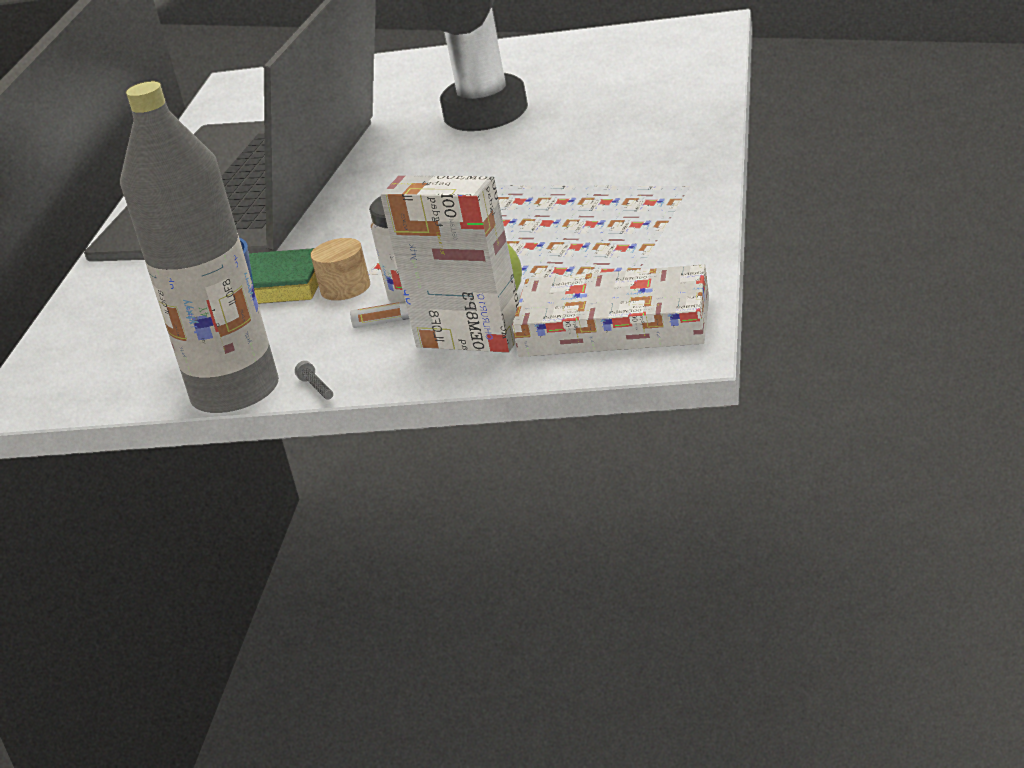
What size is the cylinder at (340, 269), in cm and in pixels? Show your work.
True size ≈ 6.6 cm
Opposite edges: (333, 239), (348, 298)
Size in pixels = √((348 − 333)² + (298 − 239)²) = 61 px
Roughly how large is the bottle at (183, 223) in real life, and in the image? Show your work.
True size ≈ 31.7 cm
Opposite edges: (142, 83), (238, 409)
Size in pixels = √((238 − 142)² + (409 − 83)²) = 340 px
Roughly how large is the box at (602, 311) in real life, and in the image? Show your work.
True size ≈ 18.0 cm
Opposite edges: (514, 318), (708, 303)
Size in pixels = √((708 − 514)² + (318 − 303)²) = 195 px
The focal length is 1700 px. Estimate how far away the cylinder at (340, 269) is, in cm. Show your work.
Depth = focal length × true size ÷ size in pixels = 1700 × 6.6 ÷ 61 = 183.9 cm
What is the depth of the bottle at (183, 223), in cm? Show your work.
Depth = focal length × true size ÷ size in pixels = 1700 × 31.7 ÷ 340 = 158.5 cm
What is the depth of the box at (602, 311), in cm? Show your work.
Depth = focal length × true size ÷ size in pixels = 1700 × 18.0 ÷ 195 = 156.9 cm
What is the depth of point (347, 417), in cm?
158.4
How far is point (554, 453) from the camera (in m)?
2.822
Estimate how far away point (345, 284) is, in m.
1.754
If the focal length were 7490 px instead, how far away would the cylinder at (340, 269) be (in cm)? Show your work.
Depth = focal length × true size ÷ size in pixels = 7490 × 6.6 ÷ 61 = 810.4 cm
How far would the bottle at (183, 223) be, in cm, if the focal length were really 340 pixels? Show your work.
Depth = focal length × true size ÷ size in pixels = 340 × 31.7 ÷ 340 = 31.7 cm
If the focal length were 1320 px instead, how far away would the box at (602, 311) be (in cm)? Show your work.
Depth = focal length × true size ÷ size in pixels = 1320 × 18.0 ÷ 195 = 121.8 cm
